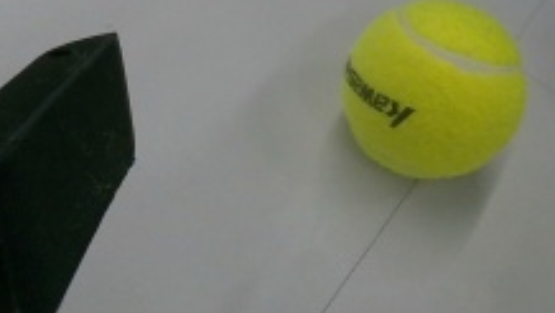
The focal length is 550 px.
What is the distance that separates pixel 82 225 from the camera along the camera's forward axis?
0.087m

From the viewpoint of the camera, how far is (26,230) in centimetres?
7.4

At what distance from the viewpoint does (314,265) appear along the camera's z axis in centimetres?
19.7

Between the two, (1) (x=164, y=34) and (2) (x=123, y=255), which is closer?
(2) (x=123, y=255)

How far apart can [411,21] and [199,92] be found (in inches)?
3.59

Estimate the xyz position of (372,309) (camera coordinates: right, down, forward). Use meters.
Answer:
(0.033, 0.052, 0.192)

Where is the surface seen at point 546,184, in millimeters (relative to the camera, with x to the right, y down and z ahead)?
(114, 12, 227)

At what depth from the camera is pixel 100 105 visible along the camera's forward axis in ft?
0.298

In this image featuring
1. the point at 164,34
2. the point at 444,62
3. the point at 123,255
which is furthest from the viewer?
the point at 164,34

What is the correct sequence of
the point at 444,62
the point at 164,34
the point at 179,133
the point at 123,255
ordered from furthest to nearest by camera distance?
1. the point at 164,34
2. the point at 179,133
3. the point at 123,255
4. the point at 444,62

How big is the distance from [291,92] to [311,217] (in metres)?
0.056

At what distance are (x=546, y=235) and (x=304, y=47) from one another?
0.128 metres

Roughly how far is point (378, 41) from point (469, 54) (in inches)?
1.23

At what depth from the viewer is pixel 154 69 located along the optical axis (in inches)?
9.01

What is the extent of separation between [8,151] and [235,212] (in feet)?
0.448

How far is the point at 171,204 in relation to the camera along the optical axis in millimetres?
202

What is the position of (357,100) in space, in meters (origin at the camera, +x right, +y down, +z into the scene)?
(0.028, -0.020, 0.189)

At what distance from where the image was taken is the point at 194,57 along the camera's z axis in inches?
9.22

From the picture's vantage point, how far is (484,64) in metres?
0.172

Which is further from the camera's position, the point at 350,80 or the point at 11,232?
the point at 350,80

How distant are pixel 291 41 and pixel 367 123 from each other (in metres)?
0.074

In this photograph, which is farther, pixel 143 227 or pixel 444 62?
pixel 143 227

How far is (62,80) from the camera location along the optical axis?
3.24 inches
